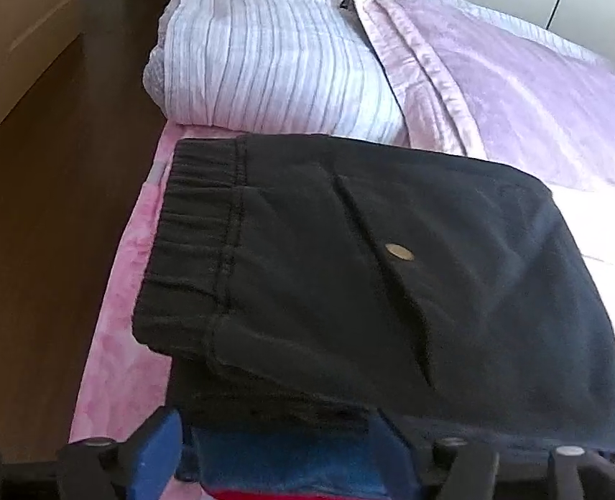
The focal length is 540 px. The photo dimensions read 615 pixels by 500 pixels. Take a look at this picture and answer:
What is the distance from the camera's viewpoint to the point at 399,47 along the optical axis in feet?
2.418

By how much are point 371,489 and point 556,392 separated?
121mm

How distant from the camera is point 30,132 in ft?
4.987

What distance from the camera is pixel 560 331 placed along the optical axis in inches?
11.66

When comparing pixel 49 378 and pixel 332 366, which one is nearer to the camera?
pixel 332 366

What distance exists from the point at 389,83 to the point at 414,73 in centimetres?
3.8

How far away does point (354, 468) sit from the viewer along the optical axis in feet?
0.907

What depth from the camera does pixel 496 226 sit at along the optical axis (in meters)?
0.352

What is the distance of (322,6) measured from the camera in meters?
0.832

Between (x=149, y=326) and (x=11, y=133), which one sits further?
(x=11, y=133)

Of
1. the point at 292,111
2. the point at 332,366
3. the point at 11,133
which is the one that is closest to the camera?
the point at 332,366

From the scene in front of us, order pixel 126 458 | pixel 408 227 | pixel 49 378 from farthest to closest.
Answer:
pixel 49 378 → pixel 408 227 → pixel 126 458

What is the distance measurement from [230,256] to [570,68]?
0.829 meters

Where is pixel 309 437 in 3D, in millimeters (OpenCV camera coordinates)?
(2, 99, 270)

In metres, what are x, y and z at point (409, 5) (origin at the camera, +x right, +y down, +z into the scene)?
(0.168, -0.397, 0.788)

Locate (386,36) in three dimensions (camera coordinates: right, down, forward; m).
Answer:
(0.121, -0.324, 0.755)

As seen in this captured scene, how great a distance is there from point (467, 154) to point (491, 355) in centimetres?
43.7

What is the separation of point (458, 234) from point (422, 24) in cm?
54.7

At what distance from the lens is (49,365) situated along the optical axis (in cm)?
100.2

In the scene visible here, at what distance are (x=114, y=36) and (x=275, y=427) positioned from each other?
2236 millimetres

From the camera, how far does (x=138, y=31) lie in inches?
84.57

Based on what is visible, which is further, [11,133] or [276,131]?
[11,133]

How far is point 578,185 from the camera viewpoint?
2.313 ft
